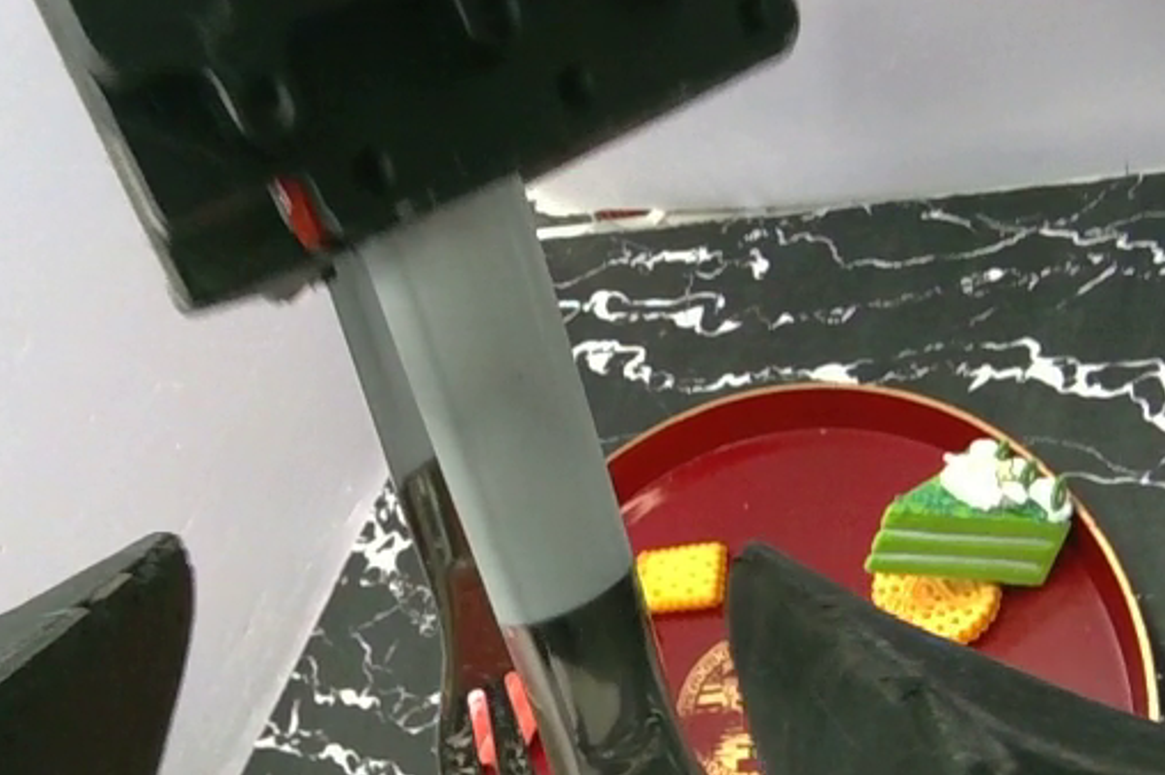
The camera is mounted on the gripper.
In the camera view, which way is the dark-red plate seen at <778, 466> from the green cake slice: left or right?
left
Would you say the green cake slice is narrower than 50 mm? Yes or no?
no
